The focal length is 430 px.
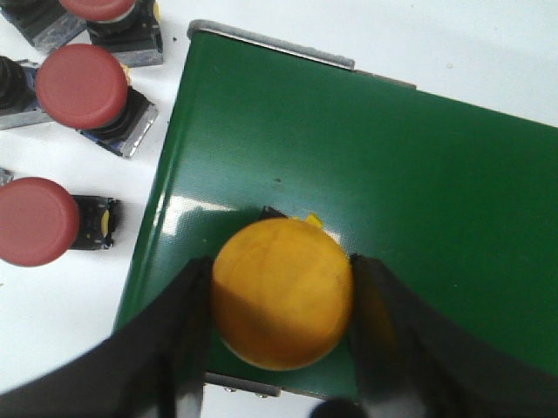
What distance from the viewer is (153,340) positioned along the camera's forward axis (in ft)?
0.252

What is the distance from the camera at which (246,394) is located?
0.257 meters

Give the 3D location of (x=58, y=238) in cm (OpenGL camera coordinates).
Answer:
(-9.2, -2.0, -18.0)

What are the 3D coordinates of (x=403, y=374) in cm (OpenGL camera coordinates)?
(2.4, -3.6, -8.4)

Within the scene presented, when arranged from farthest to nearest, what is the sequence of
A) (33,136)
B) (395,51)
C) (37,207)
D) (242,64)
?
(395,51) > (33,136) > (242,64) > (37,207)

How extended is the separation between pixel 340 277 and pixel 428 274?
101 mm

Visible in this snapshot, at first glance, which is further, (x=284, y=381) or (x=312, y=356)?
(x=284, y=381)

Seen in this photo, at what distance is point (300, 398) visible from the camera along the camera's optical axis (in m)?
0.260

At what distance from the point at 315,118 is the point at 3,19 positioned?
20.2cm

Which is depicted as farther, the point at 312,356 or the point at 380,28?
the point at 380,28

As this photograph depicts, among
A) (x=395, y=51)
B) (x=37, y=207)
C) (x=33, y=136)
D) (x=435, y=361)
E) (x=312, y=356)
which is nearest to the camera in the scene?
(x=435, y=361)

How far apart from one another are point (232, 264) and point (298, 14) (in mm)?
212

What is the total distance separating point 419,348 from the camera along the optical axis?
0.076 meters

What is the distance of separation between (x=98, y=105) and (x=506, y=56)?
10.23 inches

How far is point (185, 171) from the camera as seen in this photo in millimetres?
194

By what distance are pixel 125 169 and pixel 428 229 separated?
175 mm

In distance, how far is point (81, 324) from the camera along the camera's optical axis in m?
0.249

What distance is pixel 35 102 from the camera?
0.236 metres

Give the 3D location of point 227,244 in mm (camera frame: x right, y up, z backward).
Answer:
(-15, -16, -125)

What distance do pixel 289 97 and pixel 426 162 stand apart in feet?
0.240

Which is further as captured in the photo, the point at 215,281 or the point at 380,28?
the point at 380,28

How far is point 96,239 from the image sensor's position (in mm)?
217

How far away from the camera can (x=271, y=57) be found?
0.662 ft
